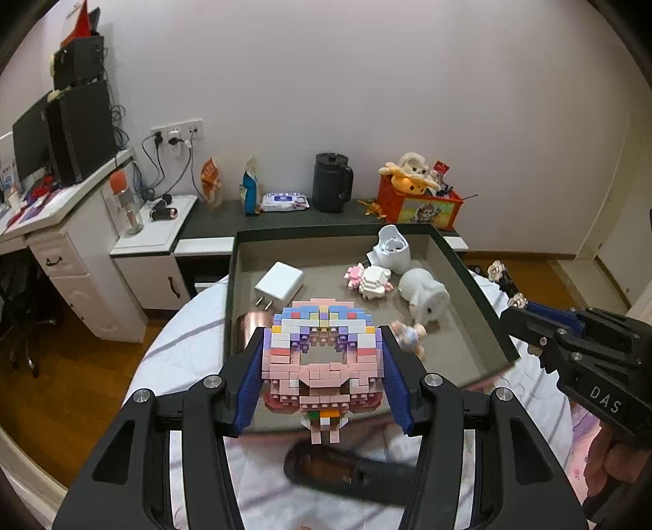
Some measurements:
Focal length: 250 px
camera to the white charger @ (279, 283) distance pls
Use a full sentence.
The picture puts the white charger @ (279, 283) at a depth of 287 millimeters.

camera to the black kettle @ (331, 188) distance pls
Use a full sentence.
The picture puts the black kettle @ (331, 188) at a depth of 950 millimeters.

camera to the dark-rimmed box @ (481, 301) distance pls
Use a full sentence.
The picture puts the dark-rimmed box @ (481, 301) at a depth of 251 millimeters.

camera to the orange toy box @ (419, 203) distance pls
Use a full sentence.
The picture puts the orange toy box @ (419, 203) at a depth of 923 millimeters.

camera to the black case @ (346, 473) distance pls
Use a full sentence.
The picture puts the black case @ (346, 473) at a depth of 158 millimeters.

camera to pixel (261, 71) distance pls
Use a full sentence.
The picture puts pixel (261, 71) at a depth of 716 millimeters.

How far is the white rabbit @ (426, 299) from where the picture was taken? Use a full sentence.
Relative to the camera, the white rabbit @ (426, 299) sits at a depth of 252 millimeters.

